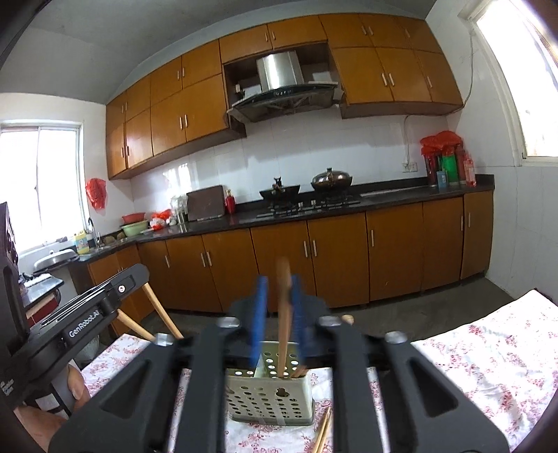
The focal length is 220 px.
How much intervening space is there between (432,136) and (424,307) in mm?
1407

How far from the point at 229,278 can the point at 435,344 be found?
1376 mm

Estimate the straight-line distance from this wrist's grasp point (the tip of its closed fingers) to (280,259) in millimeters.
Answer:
1273

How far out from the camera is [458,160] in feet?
4.122

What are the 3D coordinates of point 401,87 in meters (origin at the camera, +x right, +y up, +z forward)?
(0.914, 1.034, 1.166)

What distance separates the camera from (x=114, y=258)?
1356 mm

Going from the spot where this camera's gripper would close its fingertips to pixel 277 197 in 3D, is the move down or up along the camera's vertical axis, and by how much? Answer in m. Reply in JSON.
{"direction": "up", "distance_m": 0.239}

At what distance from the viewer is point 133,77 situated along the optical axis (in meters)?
1.545

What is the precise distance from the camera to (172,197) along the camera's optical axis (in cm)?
194.0

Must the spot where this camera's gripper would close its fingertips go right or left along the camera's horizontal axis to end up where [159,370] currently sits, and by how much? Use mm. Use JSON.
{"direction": "left", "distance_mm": 39}

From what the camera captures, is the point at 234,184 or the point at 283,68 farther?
the point at 234,184

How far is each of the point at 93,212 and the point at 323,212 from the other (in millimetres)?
2165

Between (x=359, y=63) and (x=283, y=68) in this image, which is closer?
(x=359, y=63)

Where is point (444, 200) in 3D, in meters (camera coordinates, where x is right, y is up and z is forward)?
(1.095, 0.169, 1.108)

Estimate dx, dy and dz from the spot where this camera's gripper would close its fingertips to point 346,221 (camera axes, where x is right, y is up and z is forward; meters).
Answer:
(0.407, 0.069, 1.136)

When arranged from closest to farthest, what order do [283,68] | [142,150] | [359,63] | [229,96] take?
[359,63] → [283,68] → [229,96] → [142,150]

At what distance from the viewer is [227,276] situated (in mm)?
1488

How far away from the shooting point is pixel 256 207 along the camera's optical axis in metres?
1.889

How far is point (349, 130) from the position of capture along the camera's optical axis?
1.642 m

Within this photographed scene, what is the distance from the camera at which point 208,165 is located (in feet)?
6.362

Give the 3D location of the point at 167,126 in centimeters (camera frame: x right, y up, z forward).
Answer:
(-96.9, 86.8, 154.7)

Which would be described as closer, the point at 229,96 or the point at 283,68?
the point at 283,68

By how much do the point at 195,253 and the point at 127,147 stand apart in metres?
1.350

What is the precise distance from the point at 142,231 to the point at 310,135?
6.086ft

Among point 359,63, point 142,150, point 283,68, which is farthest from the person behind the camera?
point 142,150

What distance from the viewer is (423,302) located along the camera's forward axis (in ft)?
3.959

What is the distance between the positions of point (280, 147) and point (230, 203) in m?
0.663
